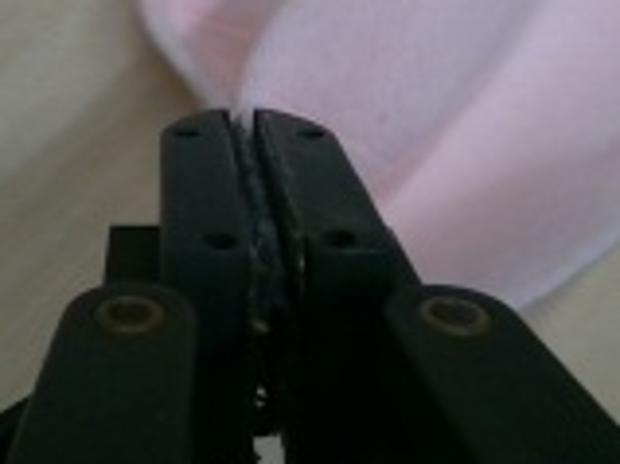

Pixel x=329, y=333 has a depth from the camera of 7.9 cm.
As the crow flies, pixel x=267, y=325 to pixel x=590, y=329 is 9.5 cm.
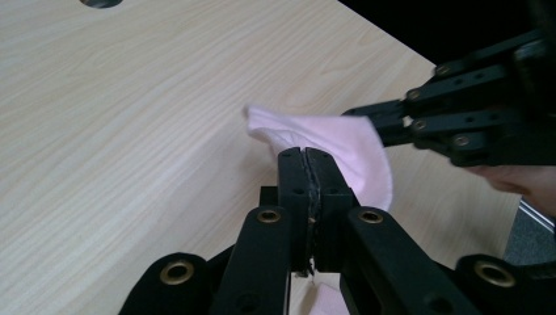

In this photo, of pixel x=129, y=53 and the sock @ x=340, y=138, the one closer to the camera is the sock @ x=340, y=138.
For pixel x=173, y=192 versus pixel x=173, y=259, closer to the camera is pixel x=173, y=259.
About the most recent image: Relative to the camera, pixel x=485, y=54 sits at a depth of 16.6 cm.
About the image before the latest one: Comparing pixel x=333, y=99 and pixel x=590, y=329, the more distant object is pixel x=590, y=329.
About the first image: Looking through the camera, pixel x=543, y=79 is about 13.3 cm away.
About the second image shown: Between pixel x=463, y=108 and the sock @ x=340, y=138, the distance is 7.6 cm.
